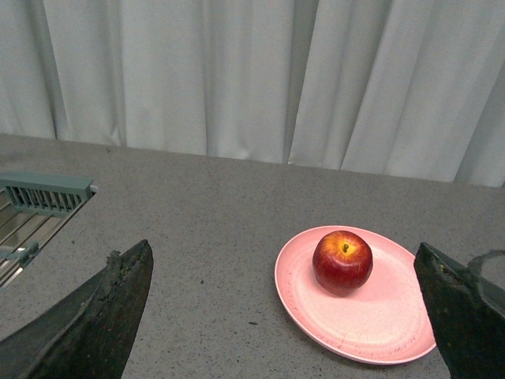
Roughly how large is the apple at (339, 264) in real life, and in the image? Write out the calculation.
Physical span ≈ 8.5 cm
Endpoints: (324, 288), (359, 236)
Apparent span = sqrt((359 - 324)^2 + (288 - 236)^2) = 63 px
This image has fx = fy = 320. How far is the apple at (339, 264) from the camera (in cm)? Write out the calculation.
Depth = focal length * physical span / apparent span = 320 * 8.5 / 63 = 43.2 cm
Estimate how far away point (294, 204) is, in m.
0.621
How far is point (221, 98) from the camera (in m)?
0.701
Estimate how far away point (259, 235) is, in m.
0.537
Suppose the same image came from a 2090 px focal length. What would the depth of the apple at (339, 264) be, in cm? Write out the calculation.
Depth = focal length * physical span / apparent span = 2090 * 8.5 / 63 = 282.0 cm
